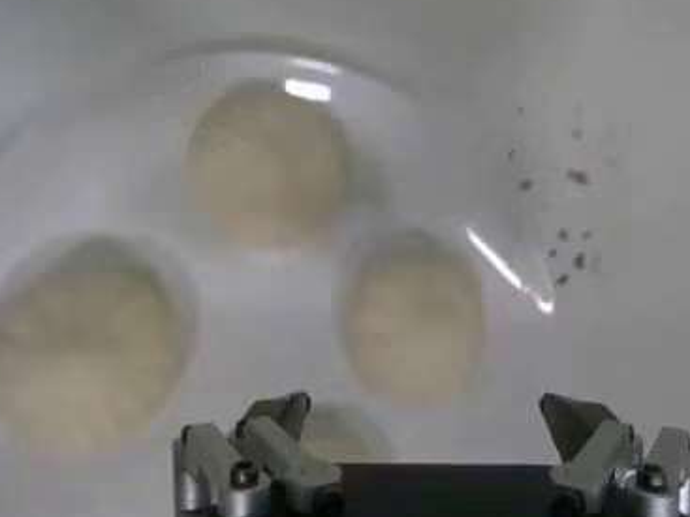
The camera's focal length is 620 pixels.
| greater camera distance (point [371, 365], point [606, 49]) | Point [606, 49]. |
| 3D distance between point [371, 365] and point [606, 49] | 9.8 inches. |
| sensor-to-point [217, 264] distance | 12.2 inches. |
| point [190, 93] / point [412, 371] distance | 7.0 inches. |
